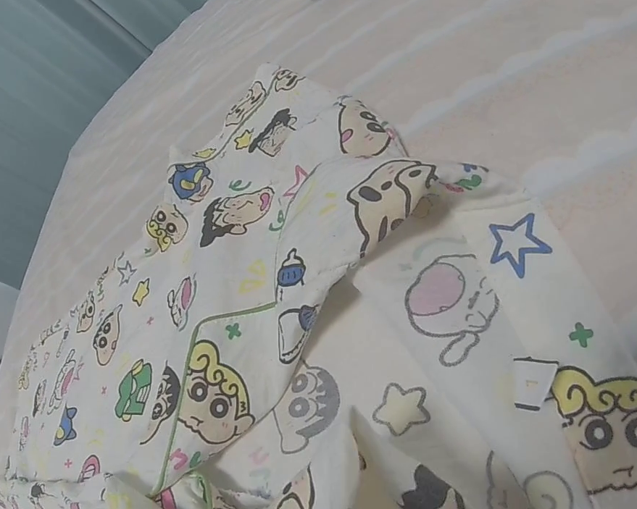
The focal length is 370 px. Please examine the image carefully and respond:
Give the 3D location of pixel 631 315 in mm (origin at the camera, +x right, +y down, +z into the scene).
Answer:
(107, 16, 104)

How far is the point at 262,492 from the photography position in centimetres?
14.4

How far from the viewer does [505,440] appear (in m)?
0.096

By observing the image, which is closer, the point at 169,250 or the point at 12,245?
the point at 169,250

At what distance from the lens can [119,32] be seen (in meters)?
1.247

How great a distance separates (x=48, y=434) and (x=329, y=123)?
388 mm

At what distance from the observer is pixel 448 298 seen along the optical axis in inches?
5.35

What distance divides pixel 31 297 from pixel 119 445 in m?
0.571

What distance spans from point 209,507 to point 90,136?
3.847 ft

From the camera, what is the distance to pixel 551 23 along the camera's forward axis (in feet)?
0.632

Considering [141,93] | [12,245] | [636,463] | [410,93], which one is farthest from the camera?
[12,245]

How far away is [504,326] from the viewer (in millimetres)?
121

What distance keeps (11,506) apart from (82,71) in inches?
61.50

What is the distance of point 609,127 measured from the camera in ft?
0.465

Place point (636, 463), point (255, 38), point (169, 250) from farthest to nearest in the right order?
1. point (255, 38)
2. point (169, 250)
3. point (636, 463)

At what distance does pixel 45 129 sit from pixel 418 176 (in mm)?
1888

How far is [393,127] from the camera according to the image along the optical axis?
0.218 metres

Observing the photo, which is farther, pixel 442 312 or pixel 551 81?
pixel 551 81

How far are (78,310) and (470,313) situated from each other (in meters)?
0.410

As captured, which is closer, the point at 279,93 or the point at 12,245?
the point at 279,93

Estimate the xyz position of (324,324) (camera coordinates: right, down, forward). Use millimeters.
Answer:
(3, 32, 172)

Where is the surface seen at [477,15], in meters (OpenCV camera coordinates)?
(0.108, -0.172, 0.235)

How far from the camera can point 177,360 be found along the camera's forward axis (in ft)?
0.689
